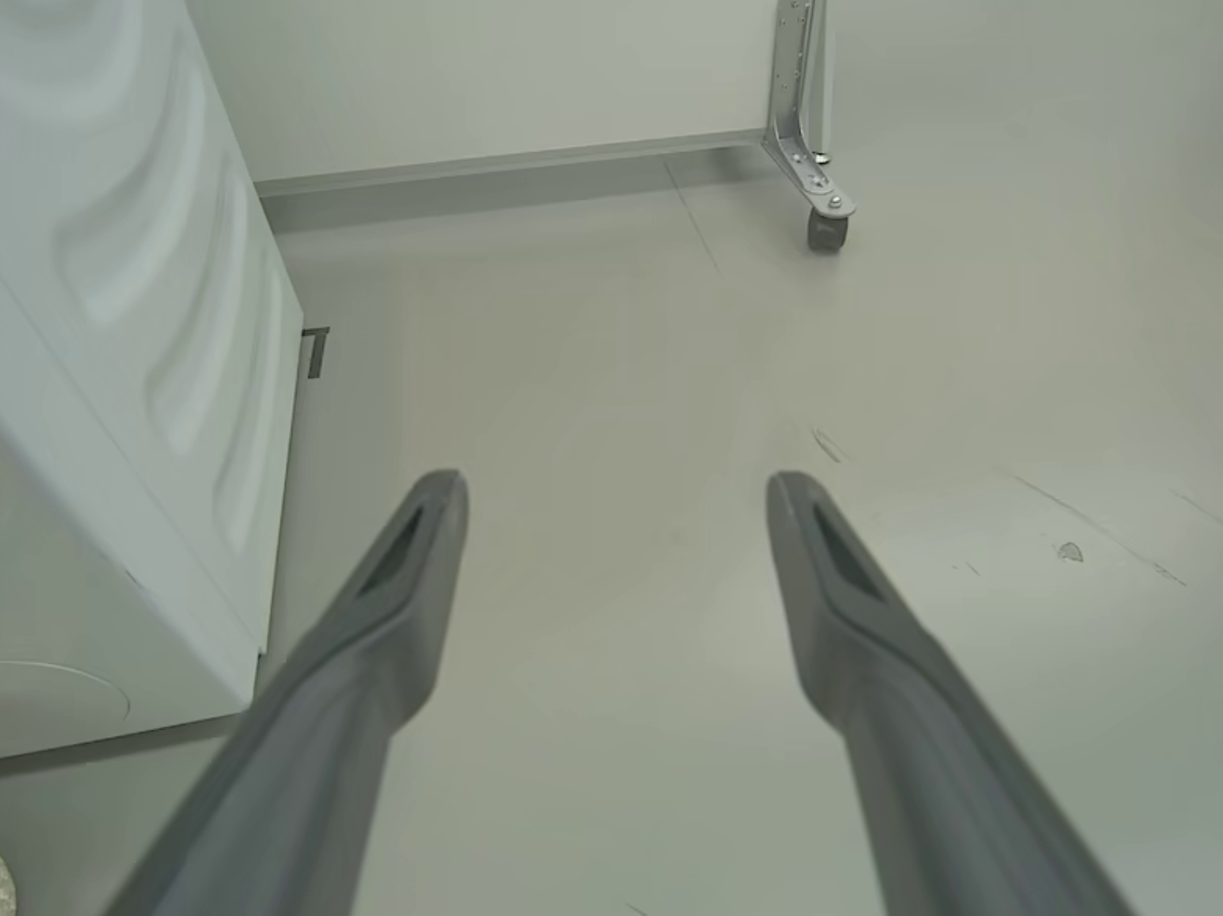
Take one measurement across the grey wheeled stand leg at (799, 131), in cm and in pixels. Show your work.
Actual size ≈ 27.7 cm
Edge pixels: (775, 17), (825, 253)
Size in pixels = √((825 - 775)² + (253 - 17)²) = 241 px
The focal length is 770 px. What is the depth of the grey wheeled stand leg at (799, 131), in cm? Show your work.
Depth = focal length · actual size / size in pixels = 770 · 27.7 / 241 = 88.5 cm
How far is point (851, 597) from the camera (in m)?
0.090
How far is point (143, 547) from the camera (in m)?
0.404
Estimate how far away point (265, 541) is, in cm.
59.5
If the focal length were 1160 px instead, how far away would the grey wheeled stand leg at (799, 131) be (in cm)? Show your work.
Depth = focal length · actual size / size in pixels = 1160 · 27.7 / 241 = 133.3 cm
